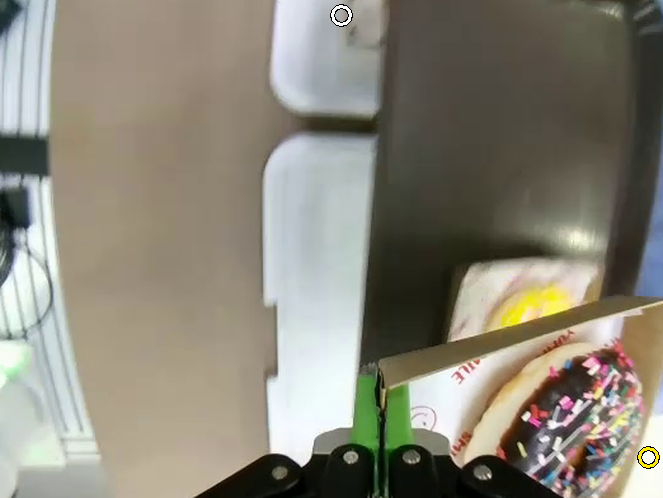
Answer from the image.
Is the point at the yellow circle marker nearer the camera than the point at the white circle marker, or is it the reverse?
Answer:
point at the white circle marker
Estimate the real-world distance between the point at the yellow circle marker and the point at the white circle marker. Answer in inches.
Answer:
50.2
